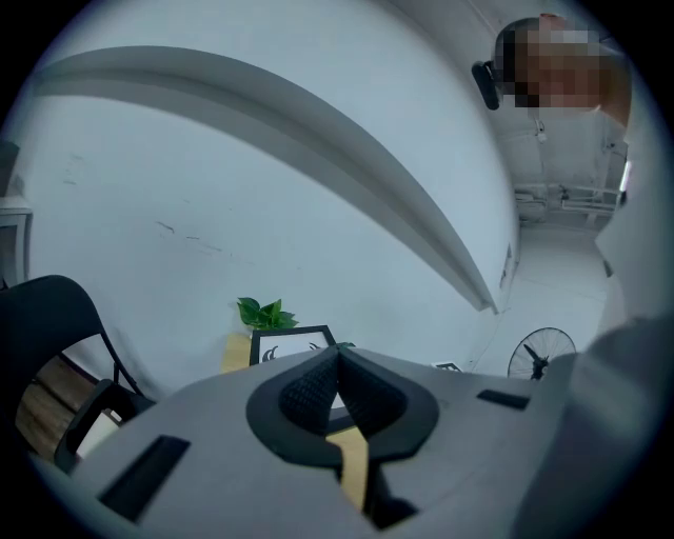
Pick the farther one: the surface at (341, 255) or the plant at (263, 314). The surface at (341, 255) lies farther out.
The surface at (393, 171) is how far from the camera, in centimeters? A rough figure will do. It's about 51 centimeters away.
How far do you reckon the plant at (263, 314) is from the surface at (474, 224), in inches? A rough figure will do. Approximately 47 inches.
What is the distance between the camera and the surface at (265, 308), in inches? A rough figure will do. It's 19 inches away.
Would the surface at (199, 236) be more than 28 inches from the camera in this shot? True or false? false
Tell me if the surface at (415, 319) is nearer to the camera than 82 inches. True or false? true
